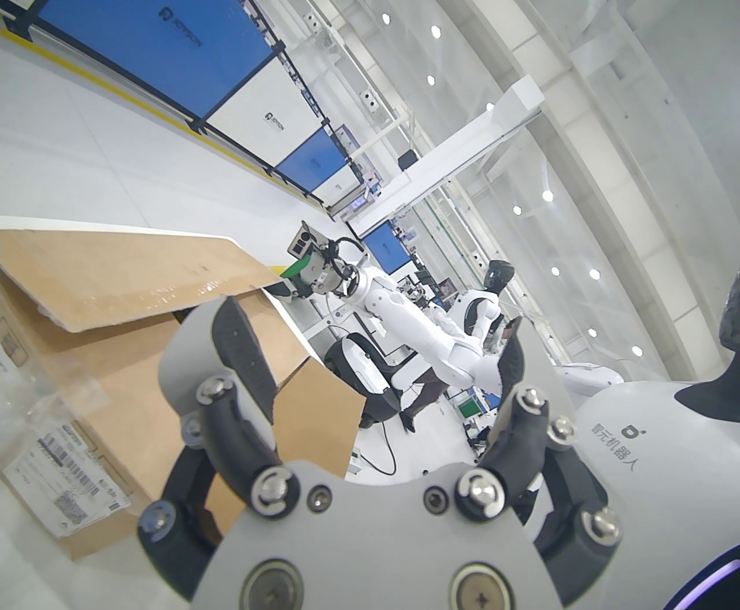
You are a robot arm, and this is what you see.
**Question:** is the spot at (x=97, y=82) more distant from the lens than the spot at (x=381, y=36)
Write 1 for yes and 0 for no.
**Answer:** 0

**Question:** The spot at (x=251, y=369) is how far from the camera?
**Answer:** Approximately 9 centimeters.

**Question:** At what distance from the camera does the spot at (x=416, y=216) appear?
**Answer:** Approximately 698 centimeters.

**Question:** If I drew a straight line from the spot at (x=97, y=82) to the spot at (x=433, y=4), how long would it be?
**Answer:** Approximately 577 centimeters.

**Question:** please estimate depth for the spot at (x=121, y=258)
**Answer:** Approximately 24 centimeters.

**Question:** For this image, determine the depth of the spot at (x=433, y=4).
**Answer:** Approximately 463 centimeters.

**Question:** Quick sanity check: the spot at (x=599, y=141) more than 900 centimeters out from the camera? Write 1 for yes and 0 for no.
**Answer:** 0

